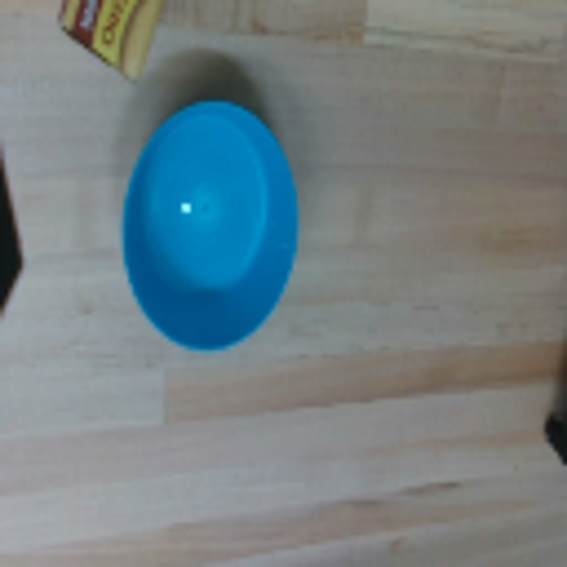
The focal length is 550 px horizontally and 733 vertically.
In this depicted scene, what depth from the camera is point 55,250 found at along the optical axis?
14.81 inches

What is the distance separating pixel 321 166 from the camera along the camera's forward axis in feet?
1.359

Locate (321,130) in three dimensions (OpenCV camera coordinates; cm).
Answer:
(2.7, -8.4, 40.7)

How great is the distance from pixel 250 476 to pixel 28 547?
0.177 m

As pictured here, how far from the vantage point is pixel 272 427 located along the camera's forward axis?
1.523ft

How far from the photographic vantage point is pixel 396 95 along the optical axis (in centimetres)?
41.6

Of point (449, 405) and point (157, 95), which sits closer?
point (157, 95)

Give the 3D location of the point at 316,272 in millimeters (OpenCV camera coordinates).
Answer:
(26, -6, 437)

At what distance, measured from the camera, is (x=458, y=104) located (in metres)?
0.433

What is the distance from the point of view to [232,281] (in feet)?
1.370

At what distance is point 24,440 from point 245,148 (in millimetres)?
229

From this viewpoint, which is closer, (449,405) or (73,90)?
(73,90)

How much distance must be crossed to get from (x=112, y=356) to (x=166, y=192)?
0.101 meters

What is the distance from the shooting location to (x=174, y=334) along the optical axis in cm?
39.0

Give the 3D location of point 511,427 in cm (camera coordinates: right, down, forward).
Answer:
(22.2, 10.7, 54.0)

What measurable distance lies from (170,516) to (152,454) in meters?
0.049

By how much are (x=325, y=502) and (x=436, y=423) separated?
0.117m

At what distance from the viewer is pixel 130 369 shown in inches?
16.30

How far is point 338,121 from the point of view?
0.409 metres

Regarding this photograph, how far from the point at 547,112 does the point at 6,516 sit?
490 mm
